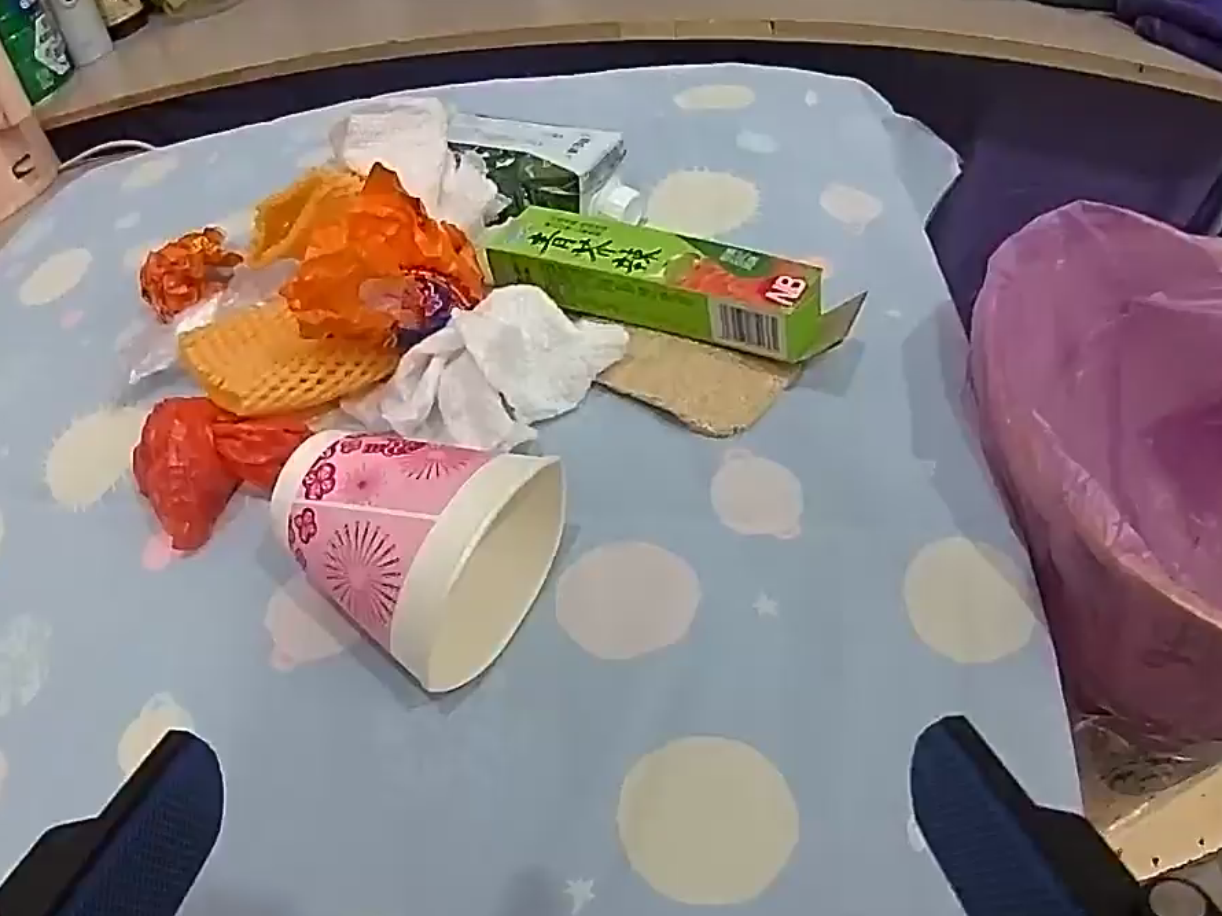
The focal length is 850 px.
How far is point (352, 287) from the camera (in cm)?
31.1
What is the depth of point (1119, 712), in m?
0.272
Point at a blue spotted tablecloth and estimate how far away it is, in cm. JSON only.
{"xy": [696, 690], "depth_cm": 26.0}
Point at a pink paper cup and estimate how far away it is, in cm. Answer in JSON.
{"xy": [422, 559], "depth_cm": 24.9}
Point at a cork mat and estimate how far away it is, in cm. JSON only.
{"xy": [696, 394], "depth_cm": 33.3}
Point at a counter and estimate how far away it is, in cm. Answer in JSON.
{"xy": [559, 3], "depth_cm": 61.9}
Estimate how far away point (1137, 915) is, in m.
0.060
